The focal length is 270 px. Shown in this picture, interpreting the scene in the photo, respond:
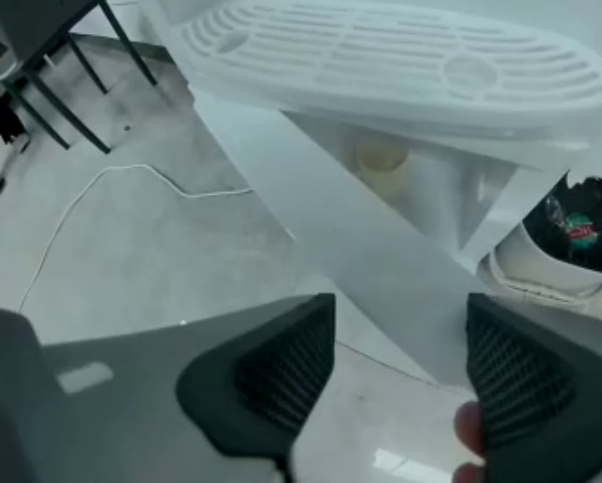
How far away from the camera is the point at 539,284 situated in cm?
30.9

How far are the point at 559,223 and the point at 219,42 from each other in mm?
454

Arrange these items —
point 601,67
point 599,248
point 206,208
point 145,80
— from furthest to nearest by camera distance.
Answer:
point 145,80 > point 206,208 > point 599,248 > point 601,67

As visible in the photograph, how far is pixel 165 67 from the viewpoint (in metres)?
1.03

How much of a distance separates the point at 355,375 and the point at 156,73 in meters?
1.29

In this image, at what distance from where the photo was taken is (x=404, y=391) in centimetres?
45.0

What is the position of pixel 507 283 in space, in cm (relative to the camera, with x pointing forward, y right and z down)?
(33.7, 29.3, 8.1)

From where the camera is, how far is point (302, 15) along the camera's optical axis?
109mm

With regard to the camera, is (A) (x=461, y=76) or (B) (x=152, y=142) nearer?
(A) (x=461, y=76)

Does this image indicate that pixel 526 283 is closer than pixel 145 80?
Yes

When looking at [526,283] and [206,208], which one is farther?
[206,208]

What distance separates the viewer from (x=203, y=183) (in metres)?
0.72

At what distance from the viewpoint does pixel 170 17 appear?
13.2 cm

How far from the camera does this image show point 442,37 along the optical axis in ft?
0.26

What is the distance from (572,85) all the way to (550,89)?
0.035 feet

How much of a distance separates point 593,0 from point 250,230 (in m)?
0.63

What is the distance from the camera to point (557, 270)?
239 millimetres

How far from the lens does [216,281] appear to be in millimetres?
613

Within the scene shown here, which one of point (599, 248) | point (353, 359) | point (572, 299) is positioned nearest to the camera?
point (599, 248)

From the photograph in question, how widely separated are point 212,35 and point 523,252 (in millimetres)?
369

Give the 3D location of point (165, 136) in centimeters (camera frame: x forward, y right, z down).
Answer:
(83.9, -44.6, -30.2)

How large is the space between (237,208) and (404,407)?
1.708 feet

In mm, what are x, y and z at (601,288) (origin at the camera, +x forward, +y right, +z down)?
(253, 413, 107)
